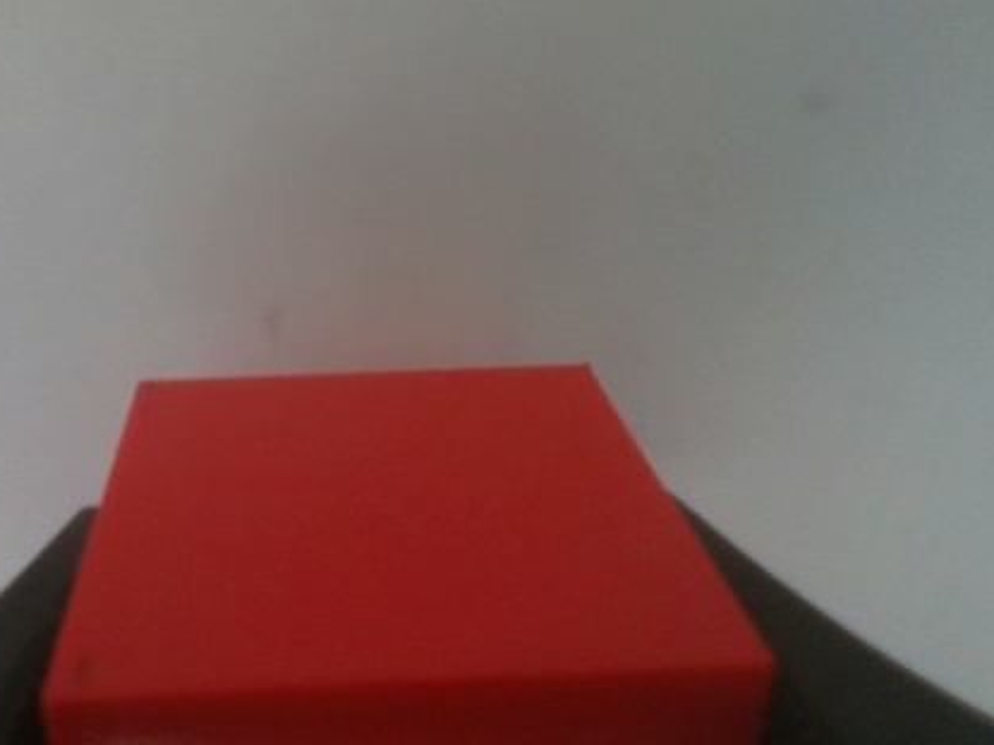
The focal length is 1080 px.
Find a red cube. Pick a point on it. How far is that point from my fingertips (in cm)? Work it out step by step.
Where the fingertips would meet: pixel (385, 597), depth: about 11.9 cm
Red cube: pixel (394, 566), depth: about 9.1 cm
Ahead = object depth - fingertip depth = 9.1 - 11.9 = -2.8 cm
Right of the fingertips: about 0.0 cm
Down from the fingertips: about -1.0 cm
Straight-line distance = sqrt(ahead^2 + right^2 + down^2) = sqrt((-2.8)^2 + 0.0^2 + (-1.0)^2) = 3.0 cm
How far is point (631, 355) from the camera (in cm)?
15.0
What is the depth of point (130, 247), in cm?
14.3
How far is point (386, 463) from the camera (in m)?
0.107
